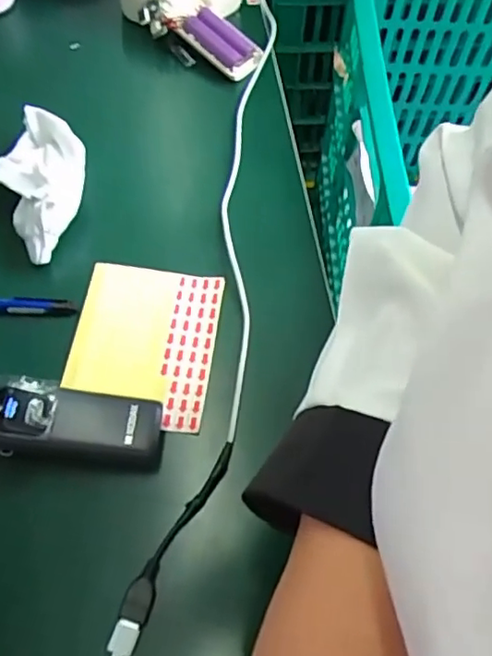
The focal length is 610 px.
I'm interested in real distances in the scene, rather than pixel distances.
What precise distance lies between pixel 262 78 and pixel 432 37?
24.4 cm

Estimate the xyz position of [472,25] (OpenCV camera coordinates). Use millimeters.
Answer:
(253, -338, 655)

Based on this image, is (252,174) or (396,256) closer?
(396,256)

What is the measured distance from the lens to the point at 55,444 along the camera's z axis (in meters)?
0.383

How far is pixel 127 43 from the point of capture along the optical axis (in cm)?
58.0

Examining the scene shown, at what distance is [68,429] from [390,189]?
0.971 feet

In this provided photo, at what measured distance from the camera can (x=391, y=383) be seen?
0.822 ft

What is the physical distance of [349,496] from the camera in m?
0.232

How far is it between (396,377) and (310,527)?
0.226 feet

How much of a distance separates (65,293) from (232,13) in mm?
338

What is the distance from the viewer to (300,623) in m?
0.221

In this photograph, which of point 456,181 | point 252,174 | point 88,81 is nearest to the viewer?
point 456,181

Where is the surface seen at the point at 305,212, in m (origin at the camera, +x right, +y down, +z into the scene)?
(0.049, -0.095, 0.497)

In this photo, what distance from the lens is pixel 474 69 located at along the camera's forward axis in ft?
2.343

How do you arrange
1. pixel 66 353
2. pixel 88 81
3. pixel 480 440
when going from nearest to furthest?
pixel 480 440, pixel 66 353, pixel 88 81

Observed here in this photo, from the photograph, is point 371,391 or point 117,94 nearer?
point 371,391

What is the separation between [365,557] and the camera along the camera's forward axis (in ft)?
0.722

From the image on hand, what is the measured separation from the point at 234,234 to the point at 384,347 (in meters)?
0.261

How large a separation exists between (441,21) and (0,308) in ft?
1.833

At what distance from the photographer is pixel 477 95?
744 millimetres

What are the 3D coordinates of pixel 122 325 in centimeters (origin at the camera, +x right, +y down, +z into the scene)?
(-9.6, -0.2, 47.5)

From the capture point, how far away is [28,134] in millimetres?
497

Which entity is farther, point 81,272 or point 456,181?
point 81,272
